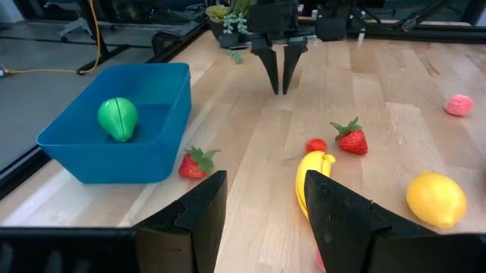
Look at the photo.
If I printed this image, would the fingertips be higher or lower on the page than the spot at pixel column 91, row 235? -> Higher.
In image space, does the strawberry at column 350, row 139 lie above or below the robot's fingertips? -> Above.
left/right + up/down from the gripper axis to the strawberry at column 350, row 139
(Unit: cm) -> 11.6 cm to the right and 4.6 cm down.
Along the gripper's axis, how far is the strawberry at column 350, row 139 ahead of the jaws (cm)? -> 18.1 cm.
